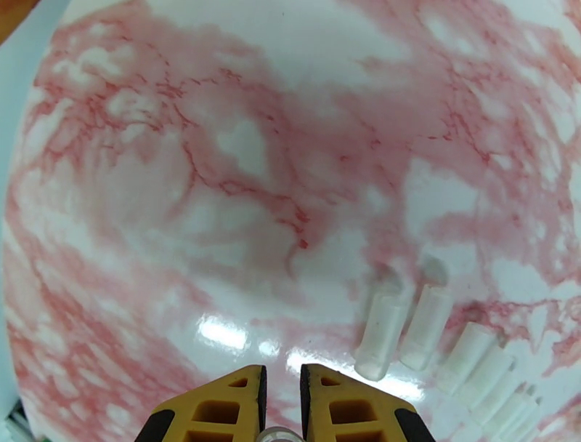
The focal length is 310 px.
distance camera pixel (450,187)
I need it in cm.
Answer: About 11.0 centimeters
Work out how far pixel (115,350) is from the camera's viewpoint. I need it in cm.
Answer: About 12.7 centimeters
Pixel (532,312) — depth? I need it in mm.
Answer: About 121 millimeters
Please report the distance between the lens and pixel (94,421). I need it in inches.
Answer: About 5.6 inches
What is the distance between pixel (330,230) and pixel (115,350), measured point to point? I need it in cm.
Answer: About 11.9 centimeters
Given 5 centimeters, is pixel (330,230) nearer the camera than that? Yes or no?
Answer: No
